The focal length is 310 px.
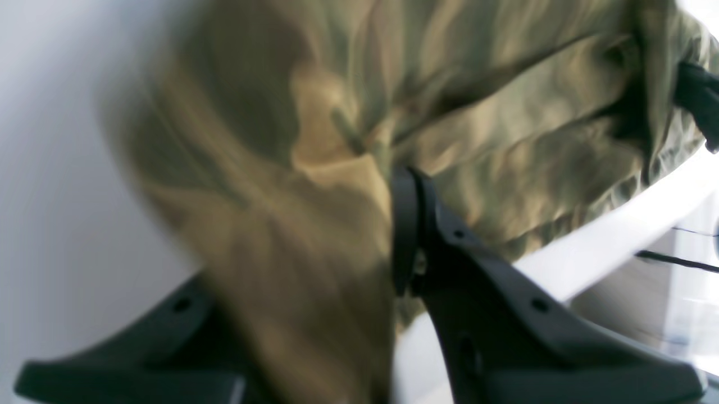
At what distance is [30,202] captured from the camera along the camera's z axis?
0.348 feet

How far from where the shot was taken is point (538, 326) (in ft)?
0.190

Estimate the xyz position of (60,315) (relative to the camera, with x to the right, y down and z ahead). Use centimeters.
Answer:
(-11.9, 4.3, 11.7)

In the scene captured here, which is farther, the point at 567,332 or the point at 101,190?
the point at 101,190

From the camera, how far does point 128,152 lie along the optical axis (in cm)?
11.1

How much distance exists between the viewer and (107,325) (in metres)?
0.124

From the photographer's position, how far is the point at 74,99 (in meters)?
0.105

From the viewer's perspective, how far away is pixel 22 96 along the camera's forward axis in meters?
0.099

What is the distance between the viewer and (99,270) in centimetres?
11.9

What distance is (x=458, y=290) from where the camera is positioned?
0.083m

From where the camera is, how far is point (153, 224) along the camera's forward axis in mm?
120

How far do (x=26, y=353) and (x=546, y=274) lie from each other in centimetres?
30.2

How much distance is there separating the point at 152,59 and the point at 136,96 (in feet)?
0.048

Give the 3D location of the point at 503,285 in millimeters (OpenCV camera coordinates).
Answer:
(31, 18, 68)

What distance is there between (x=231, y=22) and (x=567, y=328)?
0.135 meters

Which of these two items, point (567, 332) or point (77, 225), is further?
point (77, 225)

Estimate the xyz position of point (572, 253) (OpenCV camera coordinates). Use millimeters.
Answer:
(178, 41, 261)

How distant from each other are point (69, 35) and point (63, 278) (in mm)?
88

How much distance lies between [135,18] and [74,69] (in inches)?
1.07

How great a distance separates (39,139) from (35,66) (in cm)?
2.4
